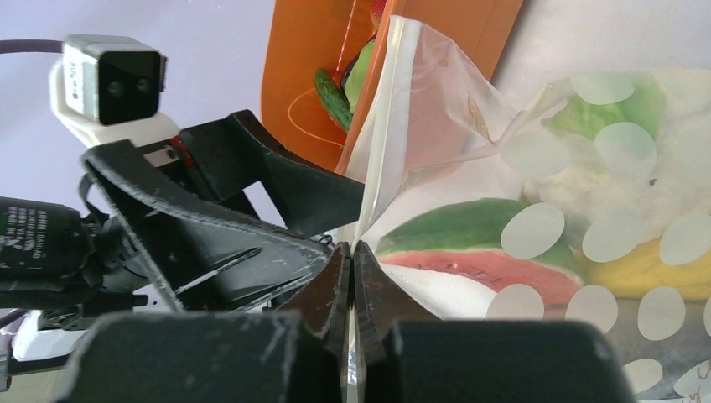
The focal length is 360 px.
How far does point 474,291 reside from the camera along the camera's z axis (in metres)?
0.185

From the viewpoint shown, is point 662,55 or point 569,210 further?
point 662,55

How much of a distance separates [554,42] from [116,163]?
1.166ft

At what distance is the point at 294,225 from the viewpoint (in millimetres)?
259

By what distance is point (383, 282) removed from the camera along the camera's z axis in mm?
96

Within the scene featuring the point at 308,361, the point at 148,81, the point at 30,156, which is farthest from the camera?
the point at 30,156

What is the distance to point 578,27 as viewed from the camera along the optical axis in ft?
0.994

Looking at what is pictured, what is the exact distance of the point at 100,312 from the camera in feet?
0.885

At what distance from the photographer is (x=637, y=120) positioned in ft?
0.742

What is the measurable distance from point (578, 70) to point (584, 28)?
0.035 meters

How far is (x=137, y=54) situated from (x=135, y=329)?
22.4 centimetres

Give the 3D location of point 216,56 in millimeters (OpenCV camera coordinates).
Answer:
(-256, -278, 680)

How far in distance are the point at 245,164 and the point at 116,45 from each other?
3.88 inches

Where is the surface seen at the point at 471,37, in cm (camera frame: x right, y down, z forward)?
(10.4, -14.4, 30.9)

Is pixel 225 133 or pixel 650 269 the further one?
pixel 225 133

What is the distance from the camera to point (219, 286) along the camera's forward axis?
18.9cm

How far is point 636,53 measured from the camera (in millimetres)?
266
